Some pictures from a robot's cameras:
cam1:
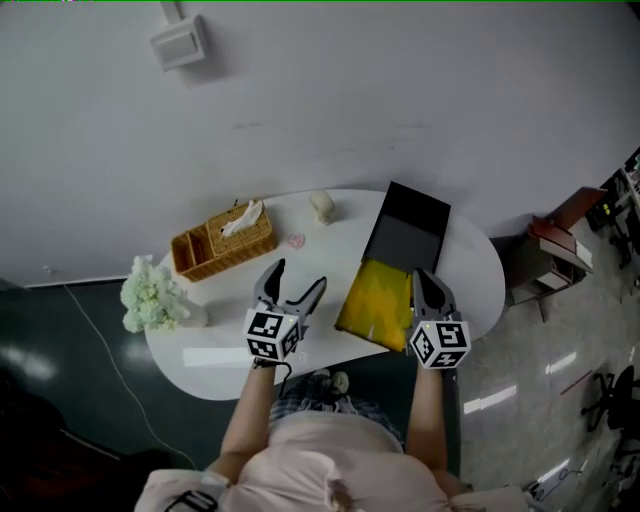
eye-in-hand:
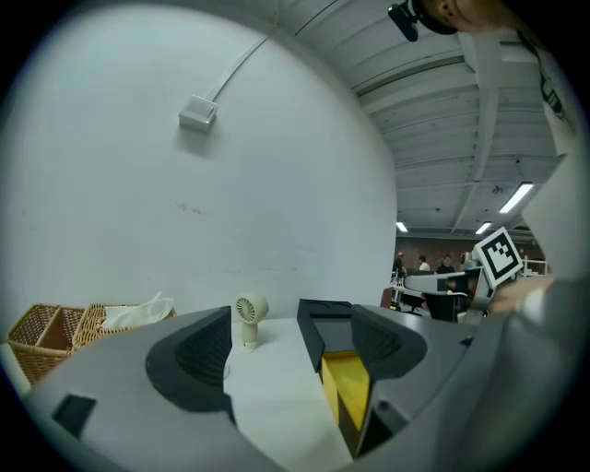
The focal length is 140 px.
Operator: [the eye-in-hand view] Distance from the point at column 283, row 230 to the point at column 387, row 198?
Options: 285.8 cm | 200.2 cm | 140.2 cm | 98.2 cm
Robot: 140.2 cm
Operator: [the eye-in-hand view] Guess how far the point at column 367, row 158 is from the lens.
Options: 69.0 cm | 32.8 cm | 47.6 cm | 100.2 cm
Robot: 100.2 cm
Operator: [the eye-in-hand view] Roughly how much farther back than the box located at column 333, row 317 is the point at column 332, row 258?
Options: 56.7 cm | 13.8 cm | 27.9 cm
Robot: 27.9 cm
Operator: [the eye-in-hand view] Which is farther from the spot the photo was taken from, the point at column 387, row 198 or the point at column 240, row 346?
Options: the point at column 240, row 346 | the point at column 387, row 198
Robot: the point at column 387, row 198
